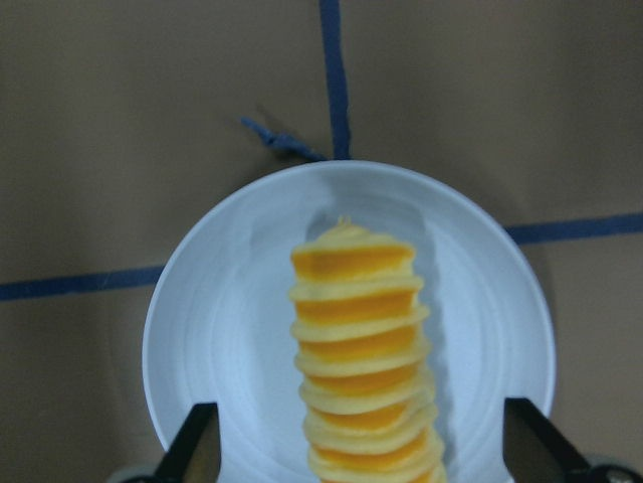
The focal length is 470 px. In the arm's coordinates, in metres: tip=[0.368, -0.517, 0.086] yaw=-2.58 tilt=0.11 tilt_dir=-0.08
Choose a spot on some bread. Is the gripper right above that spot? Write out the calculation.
Bread: pixel (358, 342)
Where the gripper would land: (359, 371)
Error right in the picture ≈ -0.001 m
Error up in the picture ≈ 0.012 m
Picture right, in the arm's axes = (cos(yaw), sin(yaw)) = (cos(-2.58), sin(-2.58)) = (-0.846, -0.533)
Picture up, in the arm's axes = (-sin(yaw), cos(yaw)) = (0.533, -0.846)
Move = error right × picture right + error up × picture up = -0.001 × (-0.846, -0.533) + 0.012 × (0.533, -0.846) = (0.007, -0.010) m
New position = tip + move = (0.368, -0.517) + (0.007, -0.010) = (0.375, -0.527) m
Length of the move = √(0.007² + (-0.010)²) = 0.012 m
Lined up (within 0.02 m)? 0.012 < 0.02, so yes
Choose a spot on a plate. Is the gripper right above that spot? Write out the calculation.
Plate: pixel (220, 322)
Where the gripper would land: (359, 371)
Error right in the picture ≈ -0.074 m
Error up in the picture ≈ 0.011 m
Picture right, in the arm's axes = (cos(yaw), sin(yaw)) = (cos(-2.58), sin(-2.58)) = (-0.846, -0.533)
Picture up, in the arm's axes = (-sin(yaw), cos(yaw)) = (0.533, -0.846)
Move = error right × picture right + error up × picture up = -0.074 × (-0.846, -0.533) + 0.011 × (0.533, -0.846) = (0.068, 0.030) m
New position = tip + move = (0.368, -0.517) + (0.068, 0.030) = (0.436, -0.487) m
Length of the move = √(0.068² + 0.030²) = 0.074 m
Lined up (within 0.02 m)? 0.074 ≥ 0.02, so no
